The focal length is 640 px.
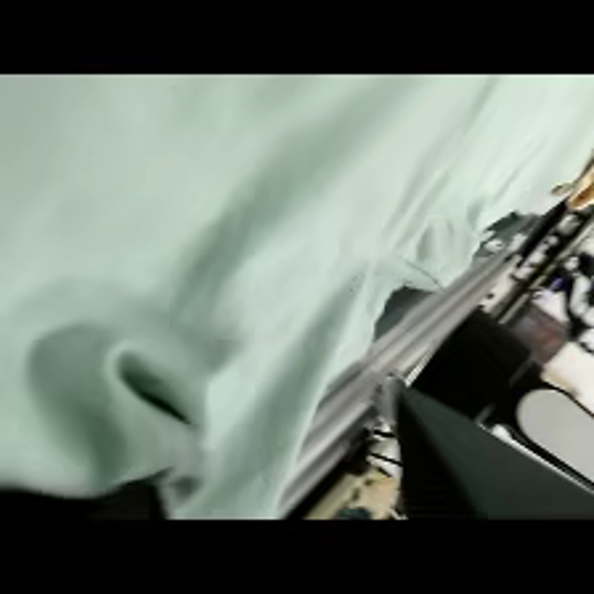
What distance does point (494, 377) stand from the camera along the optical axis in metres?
0.608

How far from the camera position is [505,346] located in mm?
615

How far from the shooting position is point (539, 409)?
60.3cm

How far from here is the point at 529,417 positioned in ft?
1.975
